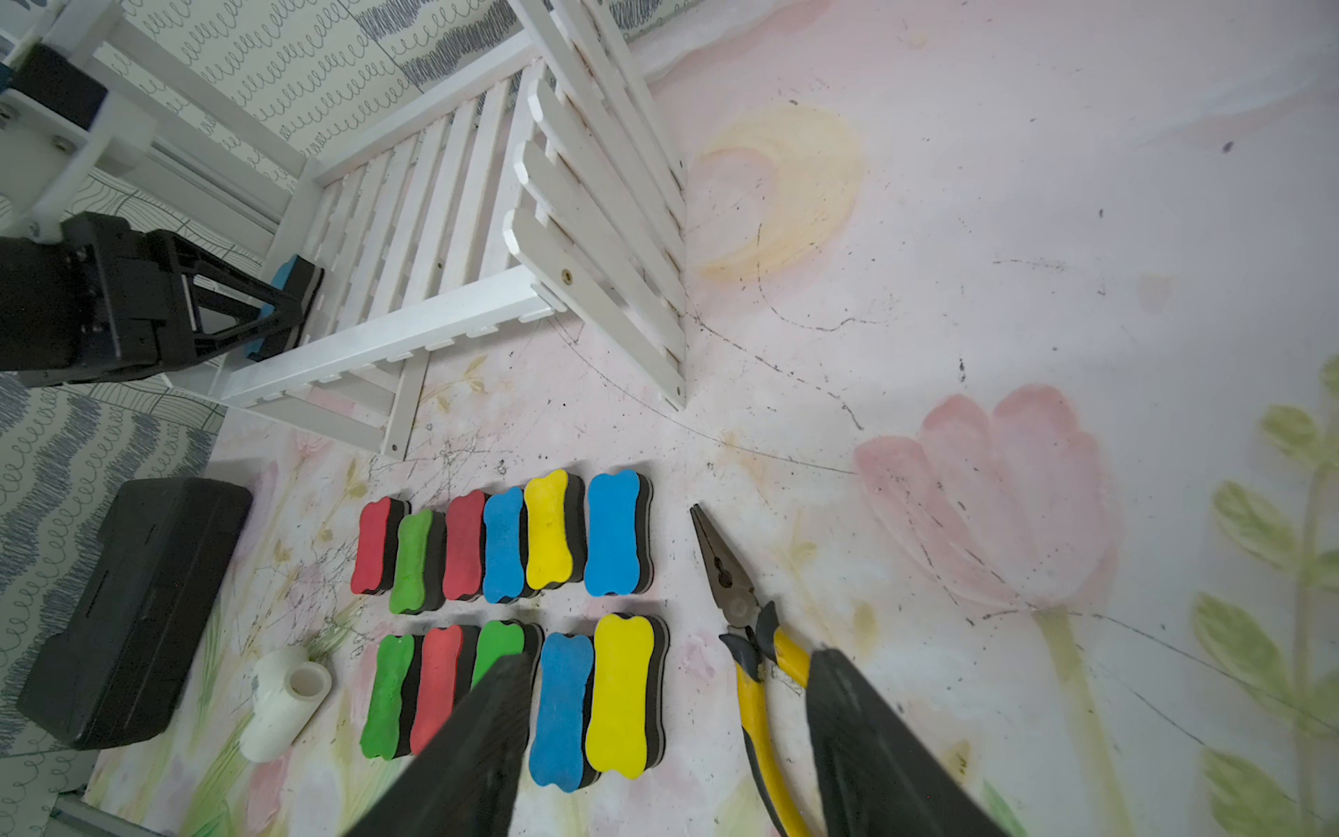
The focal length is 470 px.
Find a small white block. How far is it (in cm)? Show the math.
Pixel: (286, 695)
Opposite edges: (254, 688), (305, 725)
Size in pixels = sqrt((305 - 254)**2 + (725 - 688)**2) = 63 px
Actual size ~ 4.8 cm
Distance = focal length * actual size / size in pixels = 470 * 4.8 / 63 = 35.8 cm
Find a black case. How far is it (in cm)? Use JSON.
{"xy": [137, 608], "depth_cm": 44.9}
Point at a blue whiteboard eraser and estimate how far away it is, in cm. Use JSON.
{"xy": [289, 280], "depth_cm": 31.3}
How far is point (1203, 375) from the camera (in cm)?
20.6
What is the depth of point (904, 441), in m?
0.25
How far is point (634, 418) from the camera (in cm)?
33.7
